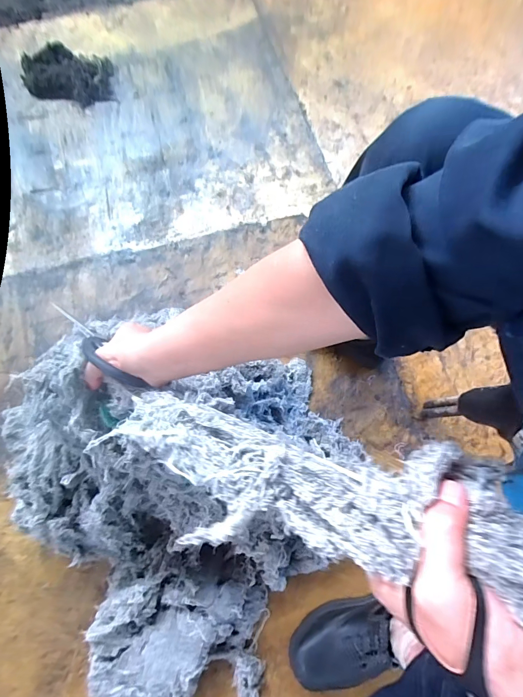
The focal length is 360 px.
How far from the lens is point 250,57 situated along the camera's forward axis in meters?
1.15

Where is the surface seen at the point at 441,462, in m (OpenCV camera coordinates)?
(0.106, 0.068, 0.215)

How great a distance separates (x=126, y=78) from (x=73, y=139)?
28.7cm

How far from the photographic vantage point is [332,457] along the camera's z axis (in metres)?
0.66

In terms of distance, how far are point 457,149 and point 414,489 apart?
0.18m

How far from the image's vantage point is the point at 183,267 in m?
0.85

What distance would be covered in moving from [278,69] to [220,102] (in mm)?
217

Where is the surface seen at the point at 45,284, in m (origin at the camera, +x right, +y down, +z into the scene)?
(-0.507, -0.149, 0.853)

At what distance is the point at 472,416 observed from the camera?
58.4 centimetres

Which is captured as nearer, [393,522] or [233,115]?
[393,522]

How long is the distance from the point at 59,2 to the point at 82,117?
620mm

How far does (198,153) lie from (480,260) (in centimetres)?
101.0

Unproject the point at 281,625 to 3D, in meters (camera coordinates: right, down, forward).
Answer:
(0.033, 0.472, 0.619)

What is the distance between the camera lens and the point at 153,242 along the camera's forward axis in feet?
2.90

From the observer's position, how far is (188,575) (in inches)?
22.69

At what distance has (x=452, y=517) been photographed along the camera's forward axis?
0.635ft

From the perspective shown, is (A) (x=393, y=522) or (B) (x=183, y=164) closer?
(A) (x=393, y=522)

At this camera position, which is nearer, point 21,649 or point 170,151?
point 21,649

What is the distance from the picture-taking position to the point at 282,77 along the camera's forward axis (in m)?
1.10

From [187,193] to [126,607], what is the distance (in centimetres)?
88.2

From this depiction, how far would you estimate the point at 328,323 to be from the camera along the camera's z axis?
0.847 ft

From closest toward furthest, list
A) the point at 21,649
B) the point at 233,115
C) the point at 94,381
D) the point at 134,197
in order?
the point at 94,381 → the point at 21,649 → the point at 134,197 → the point at 233,115

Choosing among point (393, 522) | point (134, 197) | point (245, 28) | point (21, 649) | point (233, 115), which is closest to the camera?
point (393, 522)
